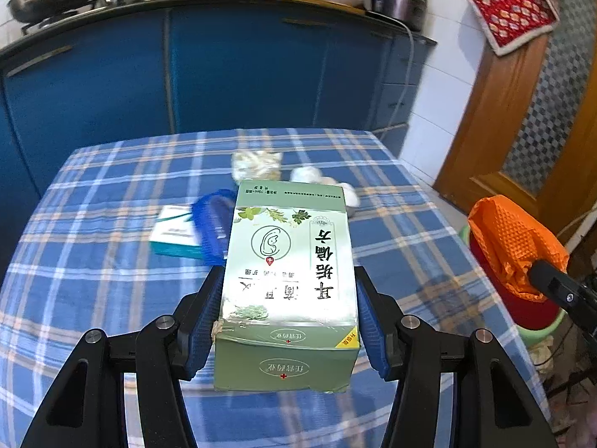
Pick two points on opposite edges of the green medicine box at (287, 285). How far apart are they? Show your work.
Physical size: about 5.4 cm
Edge pixels: (223, 284), (355, 288)
Size in the image = sqrt((355 - 223)^2 + (288 - 284)^2) = 132 px
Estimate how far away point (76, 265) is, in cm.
19.4
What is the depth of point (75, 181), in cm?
28.9
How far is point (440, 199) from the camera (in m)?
1.288
